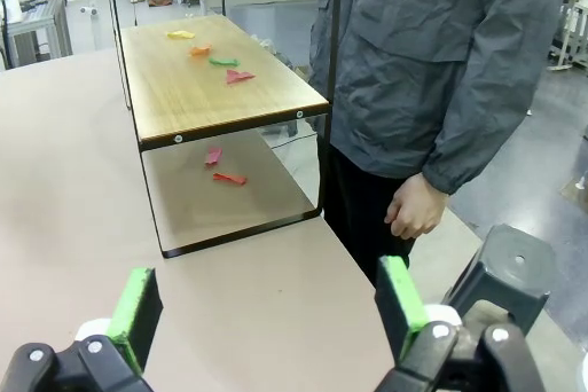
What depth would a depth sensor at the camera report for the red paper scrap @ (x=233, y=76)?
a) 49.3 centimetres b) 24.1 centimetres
a) 49.3 centimetres

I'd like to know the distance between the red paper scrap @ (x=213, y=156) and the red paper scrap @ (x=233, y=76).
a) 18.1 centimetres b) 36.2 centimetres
a) 18.1 centimetres

